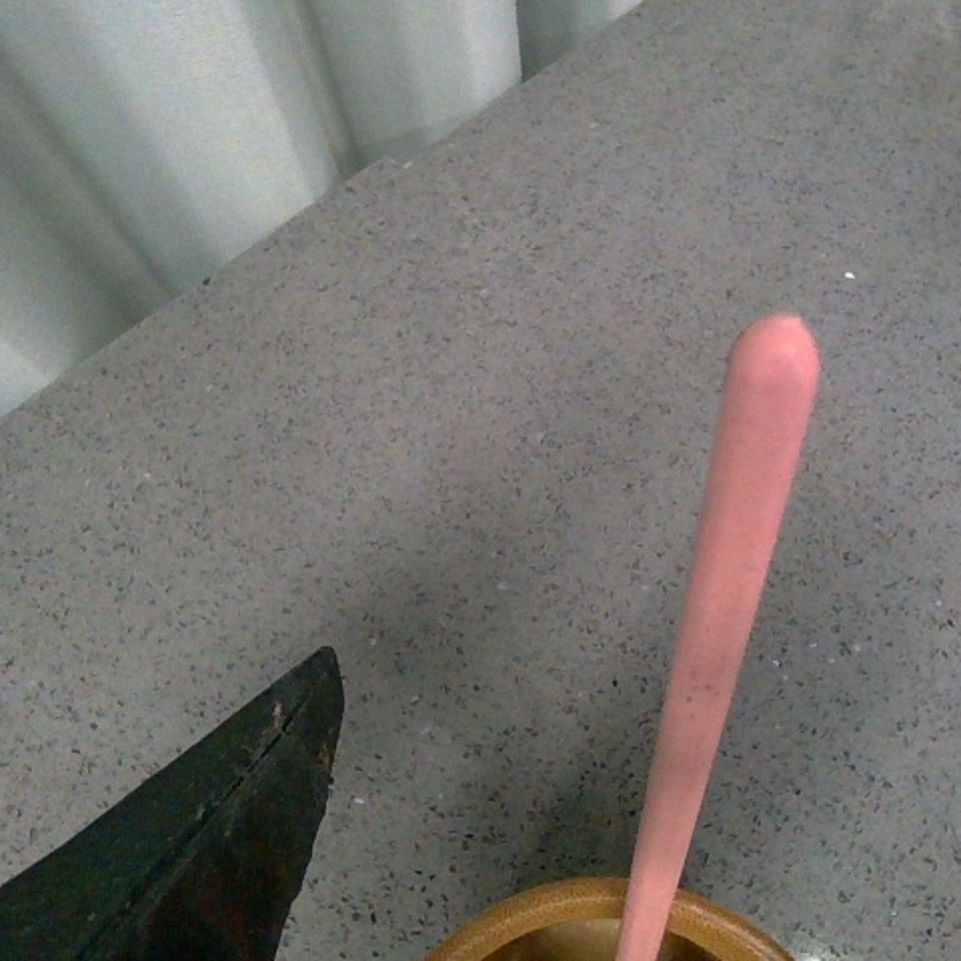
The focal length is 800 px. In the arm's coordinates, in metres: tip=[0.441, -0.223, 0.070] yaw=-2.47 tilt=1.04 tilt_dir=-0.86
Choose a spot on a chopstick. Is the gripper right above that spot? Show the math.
Chopstick: at (729, 581)
Going straight down, the gripper lands at: (647, 668)
Gap right in the picture: about 0.008 m
Gap up in the picture: about 0.002 m
Picture right, in the arm's axes = (cos(yaw), sin(yaw)) = (cos(-2.47), sin(-2.47)) = (-0.783, -0.622)
Picture up, in the arm's axes = (-sin(yaw), cos(yaw)) = (0.622, -0.783)
Move = gap right * picture right + gap up * picture up = 0.008 * (-0.783, -0.622) + 0.002 * (0.622, -0.783) = (-0.005, -0.007) m
New position = tip + move = (0.441, -0.223) + (-0.005, -0.007) = (0.436, -0.230) m
Distance to move = sqrt((-0.005)^2 + (-0.007)^2) = 0.009 m
Lined up (within 0.02 m)? 0.009 < 0.02, so yes
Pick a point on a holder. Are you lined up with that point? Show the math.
Holder: at (527, 923)
Going straight down, the gripper lands at: (647, 668)
Gap right in the picture: about -0.019 m
Gap up in the picture: about -0.027 m
Picture right, in the arm's axes = (cos(yaw), sin(yaw)) = (cos(-2.47), sin(-2.47)) = (-0.783, -0.622)
Picture up, in the arm's axes = (-sin(yaw), cos(yaw)) = (0.622, -0.783)
Move = gap right * picture right + gap up * picture up = -0.019 * (-0.783, -0.622) + (-0.027) * (0.622, -0.783) = (-0.002, 0.033) m
New position = tip + move = (0.441, -0.223) + (-0.002, 0.033) = (0.439, -0.190) m
Distance to move = sqrt((-0.002)^2 + 0.033^2) = 0.033 m
Lined up (within 0.02 m)? 0.033 >= 0.02, so no
